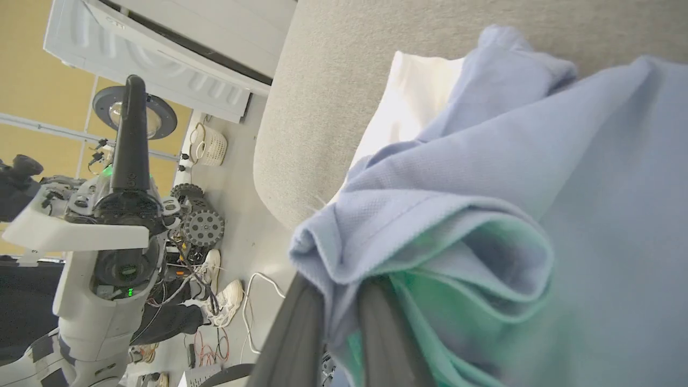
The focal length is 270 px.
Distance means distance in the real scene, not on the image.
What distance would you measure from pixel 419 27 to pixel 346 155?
0.131 m

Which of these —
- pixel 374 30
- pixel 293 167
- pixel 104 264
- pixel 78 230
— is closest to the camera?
pixel 78 230

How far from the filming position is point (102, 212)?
0.632ft

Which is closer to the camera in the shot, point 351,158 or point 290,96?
point 351,158

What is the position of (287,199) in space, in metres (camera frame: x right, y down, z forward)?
(-0.075, 0.009, 0.361)

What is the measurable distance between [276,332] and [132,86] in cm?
21.8

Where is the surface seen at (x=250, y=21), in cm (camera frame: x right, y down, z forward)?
(-35.0, -65.8, 99.6)

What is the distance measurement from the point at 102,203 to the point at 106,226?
25 millimetres

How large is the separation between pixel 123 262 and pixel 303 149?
213mm

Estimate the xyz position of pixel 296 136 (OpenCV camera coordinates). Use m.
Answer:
(-0.060, -0.075, 0.353)

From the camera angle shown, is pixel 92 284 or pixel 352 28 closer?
pixel 92 284

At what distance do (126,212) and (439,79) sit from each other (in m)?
0.261

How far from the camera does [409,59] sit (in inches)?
8.64

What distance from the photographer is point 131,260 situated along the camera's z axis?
8.52 inches

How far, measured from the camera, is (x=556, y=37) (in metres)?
0.147

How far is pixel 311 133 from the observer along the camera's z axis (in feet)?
1.075

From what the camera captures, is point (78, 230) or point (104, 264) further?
point (104, 264)

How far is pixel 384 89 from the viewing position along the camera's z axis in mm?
243

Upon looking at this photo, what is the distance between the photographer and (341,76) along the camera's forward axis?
295 mm

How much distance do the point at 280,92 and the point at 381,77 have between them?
217mm

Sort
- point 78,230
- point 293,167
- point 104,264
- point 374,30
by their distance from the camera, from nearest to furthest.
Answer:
point 78,230, point 104,264, point 374,30, point 293,167

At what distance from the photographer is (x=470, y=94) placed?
0.135 meters

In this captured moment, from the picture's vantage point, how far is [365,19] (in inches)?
11.08
